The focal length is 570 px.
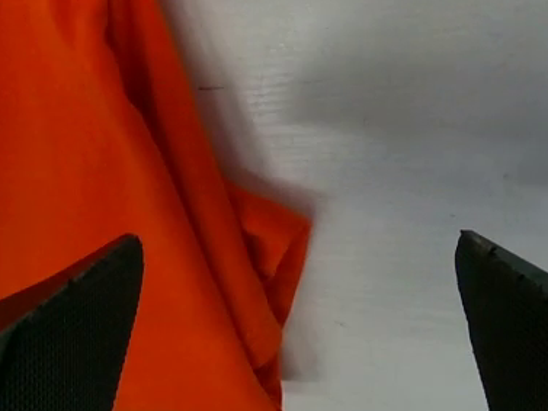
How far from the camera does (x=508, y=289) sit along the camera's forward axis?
0.112 meters

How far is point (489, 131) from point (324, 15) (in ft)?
0.187

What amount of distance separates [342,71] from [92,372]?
4.07 inches

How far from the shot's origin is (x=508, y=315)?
11.3 centimetres

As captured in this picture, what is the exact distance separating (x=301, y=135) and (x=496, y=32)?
67 mm

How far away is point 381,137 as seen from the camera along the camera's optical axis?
6.73 inches

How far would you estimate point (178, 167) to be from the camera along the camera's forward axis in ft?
0.595

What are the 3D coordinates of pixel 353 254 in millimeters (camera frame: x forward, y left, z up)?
(197, -28, -17)

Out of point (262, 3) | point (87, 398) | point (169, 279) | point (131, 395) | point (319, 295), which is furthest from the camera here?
point (131, 395)

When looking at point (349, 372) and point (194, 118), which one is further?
point (349, 372)

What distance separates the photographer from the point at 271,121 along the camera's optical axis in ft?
0.602

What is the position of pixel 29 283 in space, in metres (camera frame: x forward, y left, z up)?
(0.215, 0.089, -0.028)

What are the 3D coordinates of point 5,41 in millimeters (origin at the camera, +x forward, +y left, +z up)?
(181, 85, 52)

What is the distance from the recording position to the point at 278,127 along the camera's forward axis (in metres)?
0.184

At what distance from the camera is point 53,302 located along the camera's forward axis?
0.100 metres

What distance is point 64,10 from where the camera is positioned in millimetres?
165

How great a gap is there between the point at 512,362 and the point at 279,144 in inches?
3.98

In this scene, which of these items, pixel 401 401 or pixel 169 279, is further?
pixel 401 401

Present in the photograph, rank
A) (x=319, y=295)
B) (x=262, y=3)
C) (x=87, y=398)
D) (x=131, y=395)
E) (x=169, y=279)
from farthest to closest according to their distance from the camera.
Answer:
(x=131, y=395), (x=319, y=295), (x=169, y=279), (x=262, y=3), (x=87, y=398)

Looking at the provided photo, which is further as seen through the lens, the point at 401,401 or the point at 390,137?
the point at 401,401

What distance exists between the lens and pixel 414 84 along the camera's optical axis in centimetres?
15.9

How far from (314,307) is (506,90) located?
4.19 inches

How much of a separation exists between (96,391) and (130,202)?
0.073 metres
